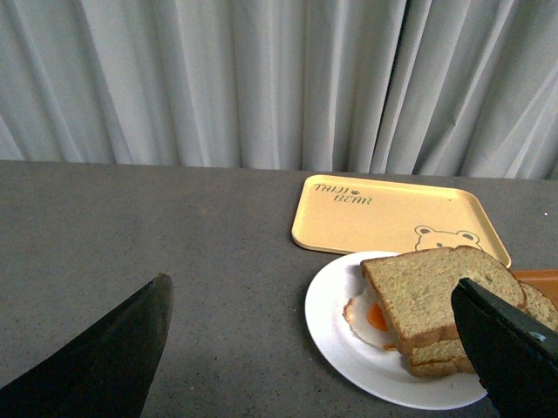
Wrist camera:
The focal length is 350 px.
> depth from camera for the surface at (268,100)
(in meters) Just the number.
0.654
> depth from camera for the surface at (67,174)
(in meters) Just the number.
0.734
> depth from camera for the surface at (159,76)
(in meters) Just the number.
0.649
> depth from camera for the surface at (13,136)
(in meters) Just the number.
0.726
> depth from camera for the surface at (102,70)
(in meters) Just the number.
0.603
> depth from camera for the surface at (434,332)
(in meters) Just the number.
0.338
